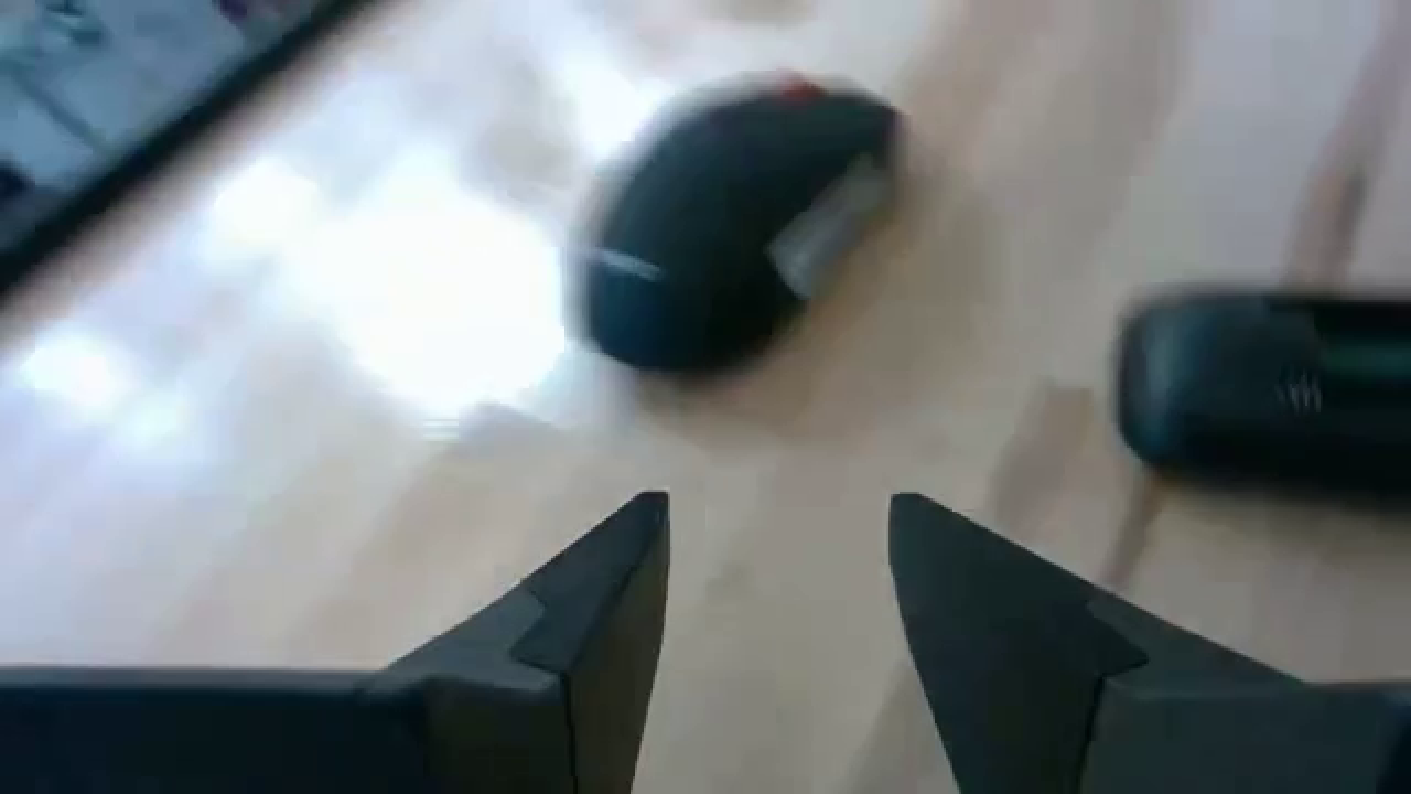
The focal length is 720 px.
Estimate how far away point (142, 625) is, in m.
0.19
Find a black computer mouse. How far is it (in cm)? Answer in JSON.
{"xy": [757, 186], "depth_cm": 17.0}
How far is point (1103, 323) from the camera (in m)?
0.16
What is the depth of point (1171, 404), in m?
0.13
